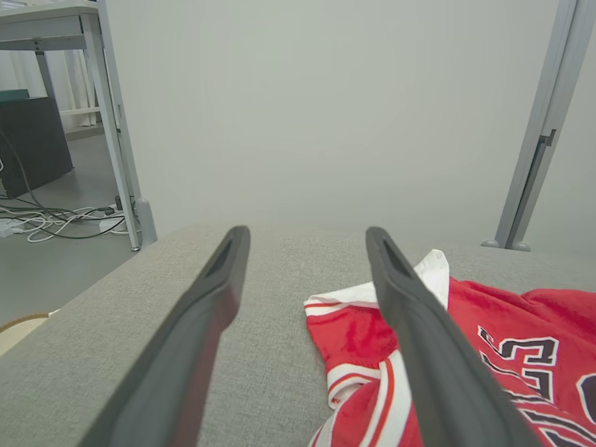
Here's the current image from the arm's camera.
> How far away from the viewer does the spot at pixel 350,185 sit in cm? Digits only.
72.6
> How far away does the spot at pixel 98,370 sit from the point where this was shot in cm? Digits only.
24.9
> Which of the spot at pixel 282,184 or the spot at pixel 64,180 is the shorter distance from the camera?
spot at pixel 282,184
